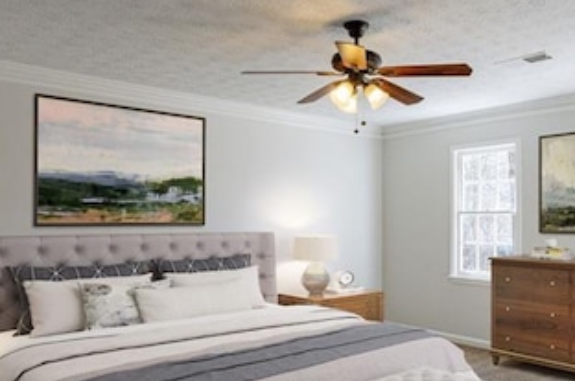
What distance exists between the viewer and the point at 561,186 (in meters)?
5.09

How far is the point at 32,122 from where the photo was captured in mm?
4530

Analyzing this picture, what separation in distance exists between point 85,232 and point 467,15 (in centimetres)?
341

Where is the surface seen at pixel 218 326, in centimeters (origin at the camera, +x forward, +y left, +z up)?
(374, 46, -94)

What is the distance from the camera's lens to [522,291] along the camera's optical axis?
477 centimetres

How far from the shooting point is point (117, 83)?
4.89 metres

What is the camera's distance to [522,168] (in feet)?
17.9

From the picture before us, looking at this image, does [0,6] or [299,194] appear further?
[299,194]

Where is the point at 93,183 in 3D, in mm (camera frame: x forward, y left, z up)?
(4746, 1599, 46)

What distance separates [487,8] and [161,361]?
267 cm

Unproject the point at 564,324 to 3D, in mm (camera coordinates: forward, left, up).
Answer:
(4436, -2399, -1163)

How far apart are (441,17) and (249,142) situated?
2.83 metres

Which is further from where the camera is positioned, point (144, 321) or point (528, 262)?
point (528, 262)

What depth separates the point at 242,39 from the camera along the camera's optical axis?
12.2 ft

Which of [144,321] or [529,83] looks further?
[529,83]

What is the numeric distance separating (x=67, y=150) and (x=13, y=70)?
2.25ft

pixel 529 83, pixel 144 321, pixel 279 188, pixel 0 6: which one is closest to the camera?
pixel 0 6

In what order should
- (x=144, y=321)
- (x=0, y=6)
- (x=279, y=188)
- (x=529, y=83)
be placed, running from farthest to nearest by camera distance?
(x=279, y=188) → (x=529, y=83) → (x=144, y=321) → (x=0, y=6)

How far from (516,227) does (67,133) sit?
4.35 metres

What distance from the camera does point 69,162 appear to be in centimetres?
466

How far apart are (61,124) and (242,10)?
7.13 ft

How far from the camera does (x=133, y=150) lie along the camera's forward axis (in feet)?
16.3

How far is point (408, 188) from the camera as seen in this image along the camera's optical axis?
655 centimetres
